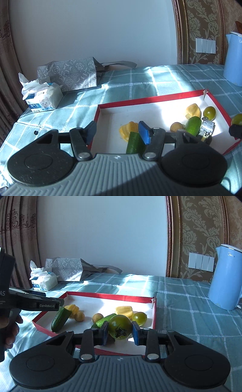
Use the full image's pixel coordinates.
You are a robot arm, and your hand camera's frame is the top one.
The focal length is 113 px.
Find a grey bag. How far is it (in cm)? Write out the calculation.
Location: (68, 75)
Opposite edges: (85, 57), (89, 87)
Size in pixels = √((89 - 85)² + (87 - 57)²) = 30 px
Physical size ≈ 11.3 cm
Depth = focal length · physical size / size in pixels = 113 · 11.3 / 30 = 42.6 cm
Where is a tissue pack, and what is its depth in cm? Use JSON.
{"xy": [43, 98], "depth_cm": 32.6}
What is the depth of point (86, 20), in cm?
54.8
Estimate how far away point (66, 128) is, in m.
0.275
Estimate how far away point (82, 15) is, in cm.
53.0
